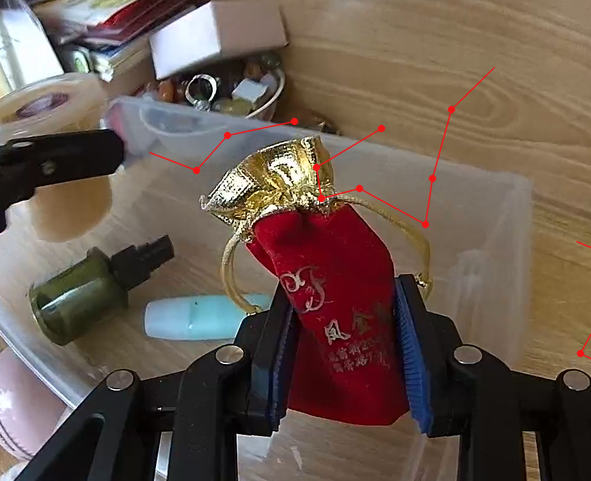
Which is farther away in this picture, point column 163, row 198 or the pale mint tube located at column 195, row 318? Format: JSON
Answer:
{"answer": "point column 163, row 198"}
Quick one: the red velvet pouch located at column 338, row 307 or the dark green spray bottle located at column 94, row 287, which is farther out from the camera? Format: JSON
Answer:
{"answer": "dark green spray bottle"}
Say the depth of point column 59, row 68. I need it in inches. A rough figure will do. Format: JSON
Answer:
{"answer_in": 8}
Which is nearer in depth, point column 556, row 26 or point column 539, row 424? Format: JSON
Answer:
{"answer": "point column 539, row 424"}
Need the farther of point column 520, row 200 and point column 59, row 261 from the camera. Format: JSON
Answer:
{"answer": "point column 59, row 261"}
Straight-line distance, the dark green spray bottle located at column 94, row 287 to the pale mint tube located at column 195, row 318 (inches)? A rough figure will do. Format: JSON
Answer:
{"answer_in": 2}
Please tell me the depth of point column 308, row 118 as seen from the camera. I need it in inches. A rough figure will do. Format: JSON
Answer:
{"answer_in": 11}
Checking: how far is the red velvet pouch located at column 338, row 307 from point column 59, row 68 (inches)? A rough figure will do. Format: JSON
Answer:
{"answer_in": 10}
